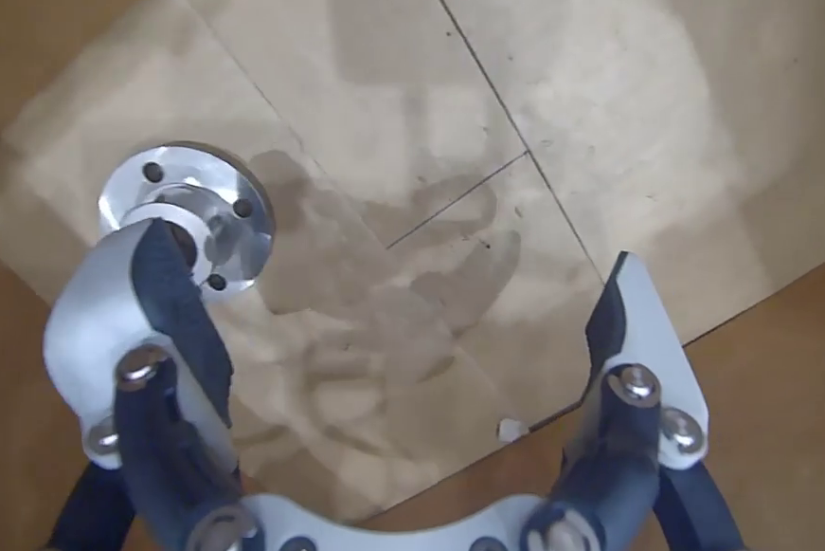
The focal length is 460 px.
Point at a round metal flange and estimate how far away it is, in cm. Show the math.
Location: (214, 208)
Edges: (120, 165), (265, 261)
Apparent size = √((265 − 120)² + (261 − 165)²) = 174 px
Real size ≈ 5.4 cm
Distance = focal length × real size ÷ apparent size = 460 × 5.4 ÷ 174 = 14.3 cm
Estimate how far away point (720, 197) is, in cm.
16.8
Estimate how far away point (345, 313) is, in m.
0.176
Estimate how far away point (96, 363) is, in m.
0.077
